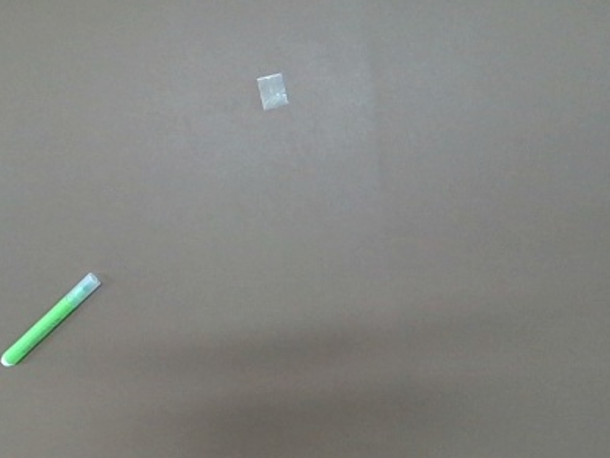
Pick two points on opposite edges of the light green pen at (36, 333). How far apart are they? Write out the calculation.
Physical size ≈ 13.5 cm
Endpoints: (2, 365), (97, 277)
Size in pixels = √((97 − 2)² + (365 − 277)²) = 129 px
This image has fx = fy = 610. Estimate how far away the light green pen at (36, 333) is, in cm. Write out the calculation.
Depth = focal length × physical size / size in pixels = 610 × 13.5 / 129 = 63.8 cm
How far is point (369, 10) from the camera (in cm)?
55.6
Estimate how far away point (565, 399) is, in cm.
57.4
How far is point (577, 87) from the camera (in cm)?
54.4
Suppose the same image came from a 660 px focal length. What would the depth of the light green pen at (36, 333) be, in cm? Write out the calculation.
Depth = focal length × physical size / size in pixels = 660 × 13.5 / 129 = 69.1 cm
